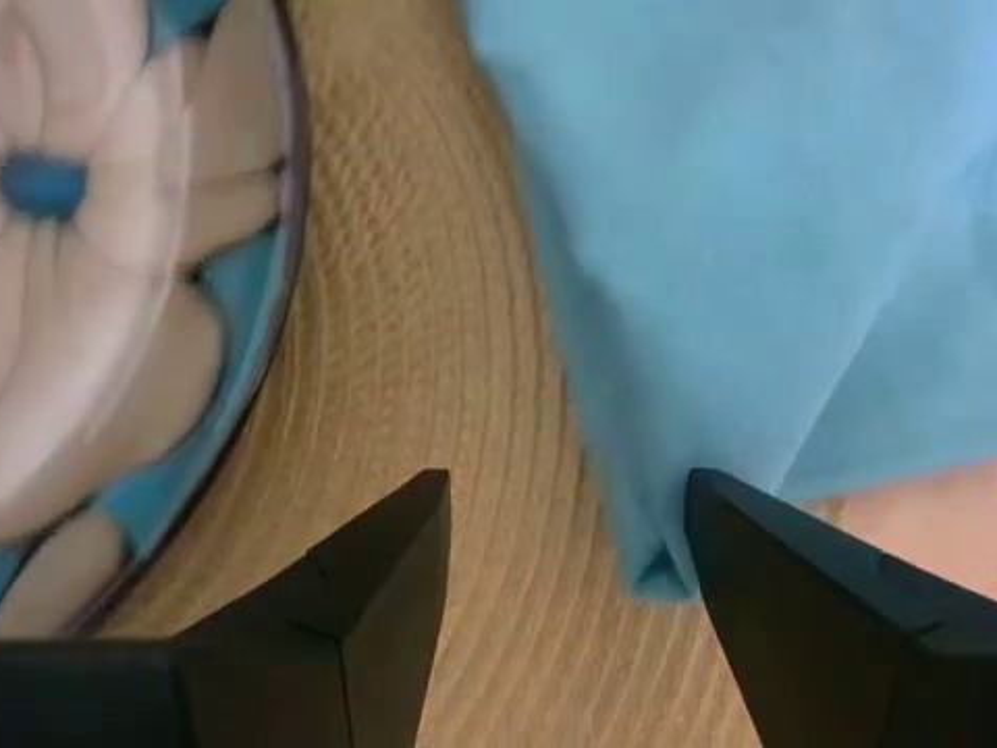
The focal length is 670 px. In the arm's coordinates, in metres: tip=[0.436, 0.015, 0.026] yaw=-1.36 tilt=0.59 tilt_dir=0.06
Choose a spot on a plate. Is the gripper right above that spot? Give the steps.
Plate: at (73, 131)
Going straight down, the gripper lands at: (544, 497)
Error right in the picture ~ -0.091 m
Error up in the picture ~ 0.066 m
Picture right, in the arm's axes = (cos(yaw), sin(yaw)) = (cos(-1.36), sin(-1.36)) = (0.209, -0.978)
Picture up, in the arm's axes = (-sin(yaw), cos(yaw)) = (0.978, 0.209)
Move = error right * picture right + error up * picture up = -0.091 * (0.209, -0.978) + 0.066 * (0.978, 0.209) = (0.046, 0.103) m
New position = tip + move = (0.436, 0.015) + (0.046, 0.103) = (0.482, 0.118) m
Distance to move = sqrt(0.046**2 + 0.103**2) = 0.113 m
Lined up (within 0.02 m)? 0.113 >= 0.02, so no
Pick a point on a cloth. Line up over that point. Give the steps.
Cloth: at (848, 179)
Going straight down, the gripper lands at: (544, 497)
Error right in the picture ~ 0.062 m
Error up in the picture ~ 0.064 m
Picture right, in the arm's axes = (cos(yaw), sin(yaw)) = (cos(-1.36), sin(-1.36)) = (0.209, -0.978)
Picture up, in the arm's axes = (-sin(yaw), cos(yaw)) = (0.978, 0.209)
Move = error right * picture right + error up * picture up = 0.062 * (0.209, -0.978) + 0.064 * (0.978, 0.209) = (0.076, -0.047) m
New position = tip + move = (0.436, 0.015) + (0.076, -0.047) = (0.512, -0.032) m
Distance to move = sqrt(0.076**2 + (-0.047)**2) = 0.089 m
Lined up to begin with (within 0.02 m)? 0.089 >= 0.02, so no
